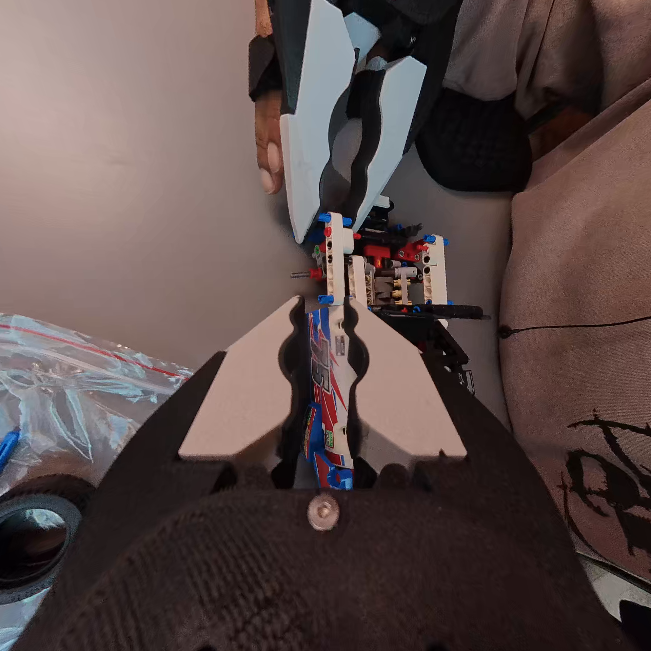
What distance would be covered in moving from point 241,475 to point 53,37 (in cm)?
24.7

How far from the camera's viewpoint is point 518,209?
0.321 metres

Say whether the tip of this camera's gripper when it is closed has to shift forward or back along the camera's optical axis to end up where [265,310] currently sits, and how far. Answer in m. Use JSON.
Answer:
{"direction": "forward", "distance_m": 0.039}

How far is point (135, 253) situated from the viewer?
6.26 inches

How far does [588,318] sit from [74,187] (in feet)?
1.260

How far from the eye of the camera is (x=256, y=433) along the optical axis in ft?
0.223

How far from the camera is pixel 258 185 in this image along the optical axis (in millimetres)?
196

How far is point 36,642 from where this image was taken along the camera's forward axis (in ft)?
0.129

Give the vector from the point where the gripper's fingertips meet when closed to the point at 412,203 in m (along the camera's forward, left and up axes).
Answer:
(0.111, -0.084, 0.103)

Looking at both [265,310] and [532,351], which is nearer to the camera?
[265,310]

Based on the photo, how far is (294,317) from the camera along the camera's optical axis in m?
0.117

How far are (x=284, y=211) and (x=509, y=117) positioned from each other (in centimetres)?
30.7

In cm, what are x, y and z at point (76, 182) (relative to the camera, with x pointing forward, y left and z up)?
(14.9, 13.6, 7.8)

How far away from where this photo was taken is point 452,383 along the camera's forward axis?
3.28 inches

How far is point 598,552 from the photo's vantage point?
249 millimetres

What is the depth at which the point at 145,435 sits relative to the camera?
0.067m

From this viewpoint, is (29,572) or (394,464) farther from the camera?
(29,572)

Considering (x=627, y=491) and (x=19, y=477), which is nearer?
(x=19, y=477)

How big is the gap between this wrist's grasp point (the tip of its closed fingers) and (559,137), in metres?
0.404

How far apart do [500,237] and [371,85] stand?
257 millimetres

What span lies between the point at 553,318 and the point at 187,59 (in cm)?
36.3

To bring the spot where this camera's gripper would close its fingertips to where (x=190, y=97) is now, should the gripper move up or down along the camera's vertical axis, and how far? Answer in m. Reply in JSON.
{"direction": "up", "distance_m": 0.135}

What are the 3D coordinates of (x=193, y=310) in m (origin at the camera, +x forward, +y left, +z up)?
(0.171, 0.083, 0.009)

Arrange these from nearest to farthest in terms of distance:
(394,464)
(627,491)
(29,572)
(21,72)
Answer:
(394,464) < (29,572) < (21,72) < (627,491)

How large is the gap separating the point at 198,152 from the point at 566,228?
32.8cm

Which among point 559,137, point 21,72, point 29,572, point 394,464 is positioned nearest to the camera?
point 394,464

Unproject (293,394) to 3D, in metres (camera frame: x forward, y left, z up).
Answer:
(0.079, 0.009, -0.020)
